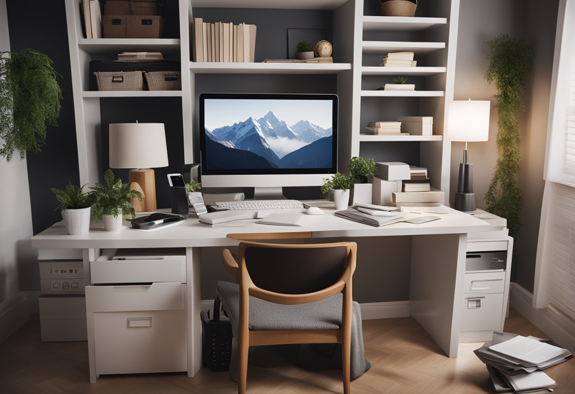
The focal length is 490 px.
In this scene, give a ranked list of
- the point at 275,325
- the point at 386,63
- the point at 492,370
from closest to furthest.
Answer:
the point at 275,325
the point at 492,370
the point at 386,63

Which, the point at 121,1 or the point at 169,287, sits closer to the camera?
the point at 169,287

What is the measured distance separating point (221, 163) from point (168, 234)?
68cm

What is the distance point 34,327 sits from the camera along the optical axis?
9.52 feet

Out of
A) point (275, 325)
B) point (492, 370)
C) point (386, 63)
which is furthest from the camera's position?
point (386, 63)

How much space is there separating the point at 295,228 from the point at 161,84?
1.13 metres

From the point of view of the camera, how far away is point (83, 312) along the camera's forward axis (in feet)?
8.82

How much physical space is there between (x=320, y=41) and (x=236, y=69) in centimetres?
51

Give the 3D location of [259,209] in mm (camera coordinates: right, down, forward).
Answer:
(-148, 66, 2578)

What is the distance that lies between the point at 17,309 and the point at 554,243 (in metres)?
3.14

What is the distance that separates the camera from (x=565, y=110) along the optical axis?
266cm

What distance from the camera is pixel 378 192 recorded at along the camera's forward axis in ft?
9.15

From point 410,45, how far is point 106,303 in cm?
210

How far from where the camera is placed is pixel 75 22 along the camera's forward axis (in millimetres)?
2525

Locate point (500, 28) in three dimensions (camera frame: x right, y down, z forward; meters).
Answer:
(1.34, -1.06, 3.09)

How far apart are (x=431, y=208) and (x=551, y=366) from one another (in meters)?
0.95

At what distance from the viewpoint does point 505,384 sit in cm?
227

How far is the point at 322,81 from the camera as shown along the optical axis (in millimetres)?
3047

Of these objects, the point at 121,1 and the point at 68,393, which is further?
the point at 121,1

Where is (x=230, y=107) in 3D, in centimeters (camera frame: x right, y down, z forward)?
(-31, -49, 271)

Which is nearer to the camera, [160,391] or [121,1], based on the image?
[160,391]

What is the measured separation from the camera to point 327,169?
2848 mm

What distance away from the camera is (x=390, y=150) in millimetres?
3164
